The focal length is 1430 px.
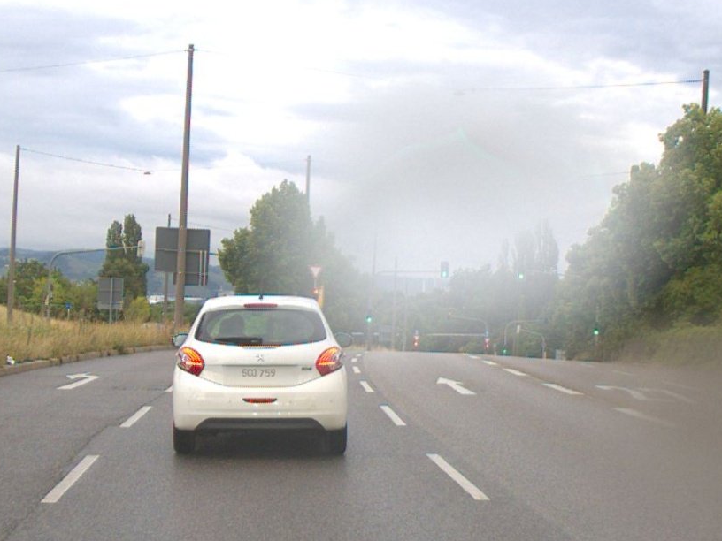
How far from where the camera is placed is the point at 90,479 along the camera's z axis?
38.3ft

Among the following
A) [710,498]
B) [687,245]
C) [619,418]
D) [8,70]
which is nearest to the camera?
[710,498]

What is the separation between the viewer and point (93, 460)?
42.5ft

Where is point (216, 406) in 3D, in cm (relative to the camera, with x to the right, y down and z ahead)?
(-128, 114, 1255)

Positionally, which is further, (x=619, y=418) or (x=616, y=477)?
(x=619, y=418)

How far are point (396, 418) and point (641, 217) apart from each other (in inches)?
1539

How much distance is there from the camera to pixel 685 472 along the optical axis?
12694 mm

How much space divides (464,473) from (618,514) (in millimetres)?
2212

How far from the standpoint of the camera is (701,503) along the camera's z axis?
11.0 metres

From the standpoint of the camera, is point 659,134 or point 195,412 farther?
point 659,134

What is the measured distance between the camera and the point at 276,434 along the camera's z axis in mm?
12601

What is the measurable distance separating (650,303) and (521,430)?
3952 cm

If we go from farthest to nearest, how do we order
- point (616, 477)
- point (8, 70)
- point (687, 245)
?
1. point (687, 245)
2. point (8, 70)
3. point (616, 477)

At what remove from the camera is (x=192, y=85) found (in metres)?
60.3

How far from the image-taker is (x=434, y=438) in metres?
15.4

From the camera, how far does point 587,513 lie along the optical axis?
10.3 meters

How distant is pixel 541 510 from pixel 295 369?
3015 millimetres

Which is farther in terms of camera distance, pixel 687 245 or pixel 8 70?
pixel 687 245

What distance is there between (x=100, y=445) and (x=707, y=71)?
48202mm

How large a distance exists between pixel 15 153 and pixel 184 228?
3050cm

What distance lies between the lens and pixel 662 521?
10.0 metres

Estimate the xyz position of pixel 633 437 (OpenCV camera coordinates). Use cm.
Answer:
(300, 176, 1590)

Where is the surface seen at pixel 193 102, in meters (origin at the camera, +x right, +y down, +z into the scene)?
(-7.11, -6.74, 60.18)
